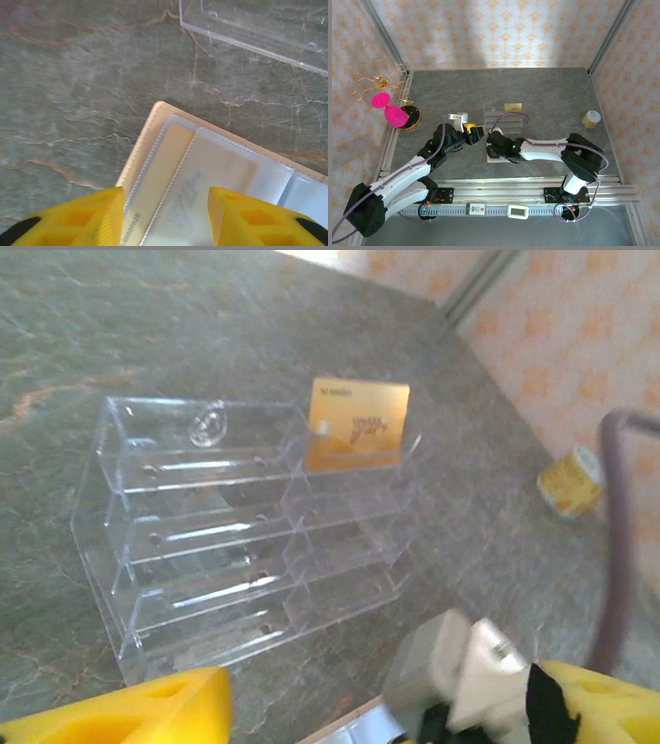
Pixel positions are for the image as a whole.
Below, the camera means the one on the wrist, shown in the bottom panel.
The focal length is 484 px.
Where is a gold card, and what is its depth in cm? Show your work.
Position in the image: (358, 426)
Edges: (354, 468), (360, 380)
Span in the image = √((360 − 354)² + (468 − 380)²) = 88 px
Physical span ≈ 5.7 cm
Depth = focal length × physical span ÷ span in the image = 484 × 5.7 ÷ 88 = 31.4 cm
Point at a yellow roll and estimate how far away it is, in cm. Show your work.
Position in the image: (569, 480)
Edges: (558, 460), (591, 506)
Span in the image = √((591 − 558)² + (506 − 460)²) = 57 px
Physical span ≈ 7.1 cm
Depth = focal length × physical span ÷ span in the image = 484 × 7.1 ÷ 57 = 60.3 cm
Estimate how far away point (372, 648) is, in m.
0.327
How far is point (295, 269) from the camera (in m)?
0.600
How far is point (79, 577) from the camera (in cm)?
24.6
